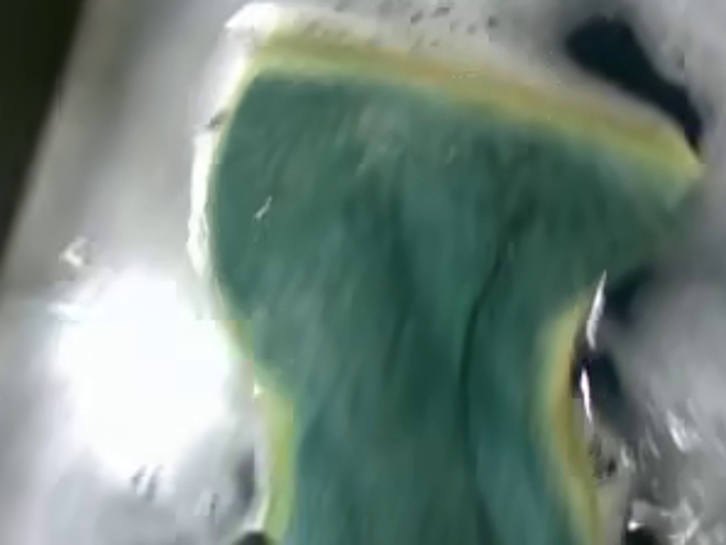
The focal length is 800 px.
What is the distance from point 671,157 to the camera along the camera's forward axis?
111 mm

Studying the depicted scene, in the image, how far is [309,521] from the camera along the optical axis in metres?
0.12

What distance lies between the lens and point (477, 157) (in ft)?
0.35

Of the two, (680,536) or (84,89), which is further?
(680,536)

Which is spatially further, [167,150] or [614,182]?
[167,150]

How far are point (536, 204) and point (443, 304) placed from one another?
19 millimetres

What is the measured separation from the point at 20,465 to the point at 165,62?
0.08 meters

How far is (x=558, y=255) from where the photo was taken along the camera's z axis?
11.0cm

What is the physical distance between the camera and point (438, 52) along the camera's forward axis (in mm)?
110

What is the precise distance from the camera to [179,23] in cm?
12.7

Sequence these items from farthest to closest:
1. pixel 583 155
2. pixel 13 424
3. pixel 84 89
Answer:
pixel 13 424 → pixel 84 89 → pixel 583 155

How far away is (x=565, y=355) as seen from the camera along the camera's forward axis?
11.3 centimetres

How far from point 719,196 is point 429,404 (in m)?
0.06

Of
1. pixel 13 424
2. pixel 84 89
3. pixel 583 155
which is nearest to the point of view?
pixel 583 155

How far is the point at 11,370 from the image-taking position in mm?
148

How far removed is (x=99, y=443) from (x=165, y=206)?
0.158 feet

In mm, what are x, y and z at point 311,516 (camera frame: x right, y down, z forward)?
(-7, 36, 116)

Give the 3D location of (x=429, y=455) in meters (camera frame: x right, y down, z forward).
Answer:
(0.010, 0.026, 0.114)

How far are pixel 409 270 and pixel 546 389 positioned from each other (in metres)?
0.03

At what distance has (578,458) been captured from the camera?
0.12 meters

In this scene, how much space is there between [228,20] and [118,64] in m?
0.02

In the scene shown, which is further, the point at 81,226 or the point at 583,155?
the point at 81,226

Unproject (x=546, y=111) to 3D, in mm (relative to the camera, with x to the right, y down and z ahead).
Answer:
(26, -22, 109)
